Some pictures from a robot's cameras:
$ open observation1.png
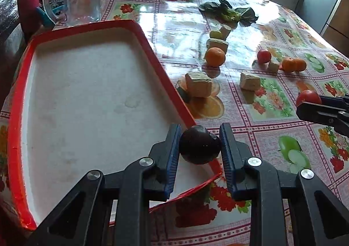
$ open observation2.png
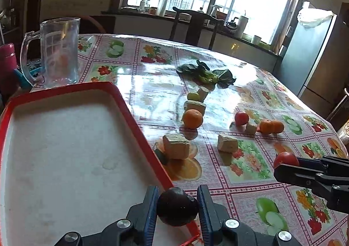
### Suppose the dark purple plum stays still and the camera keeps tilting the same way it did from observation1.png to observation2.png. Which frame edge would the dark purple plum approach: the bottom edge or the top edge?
the bottom edge

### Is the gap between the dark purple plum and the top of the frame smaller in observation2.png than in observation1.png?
no

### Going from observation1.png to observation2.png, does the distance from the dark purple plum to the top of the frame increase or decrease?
increase

